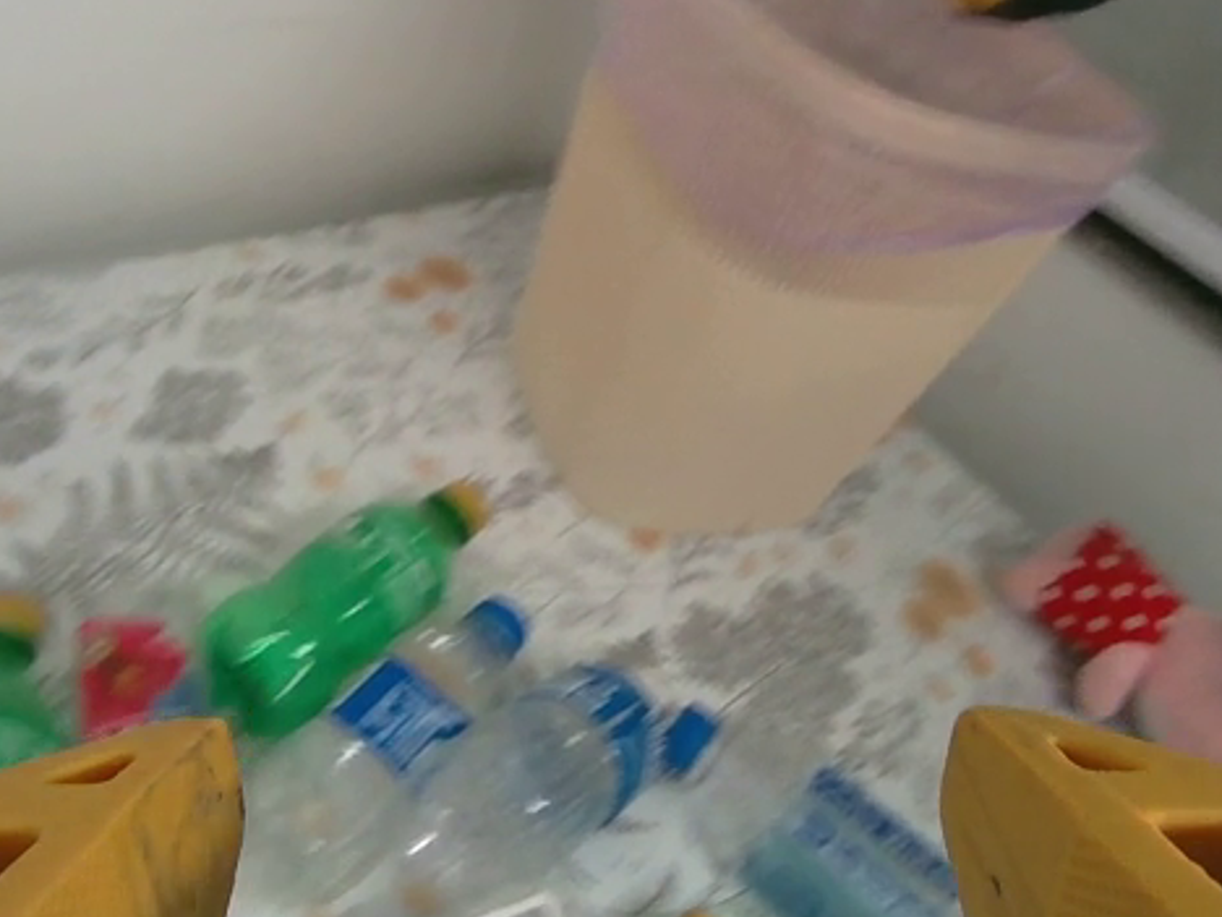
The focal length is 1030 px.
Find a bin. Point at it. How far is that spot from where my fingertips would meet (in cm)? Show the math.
Where the fingertips would meet: pixel (592, 764), depth ≈ 9.3 cm
Bin: pixel (792, 278), depth ≈ 47.2 cm
Ahead = object depth − fingertip depth = 47.2 − 9.3 = 37.9 cm
Right of the fingertips ≈ 10.0 cm
Down from the fingertips ≈ -8.2 cm
Distance = √(ahead² + right² + down²) = √(37.9² + 10.0² + (-8.2)²) = 40.0 cm
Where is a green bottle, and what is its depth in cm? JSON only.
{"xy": [309, 612], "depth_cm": 43.8}
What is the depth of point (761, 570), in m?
0.624
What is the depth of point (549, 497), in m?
0.608
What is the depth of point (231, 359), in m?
0.601
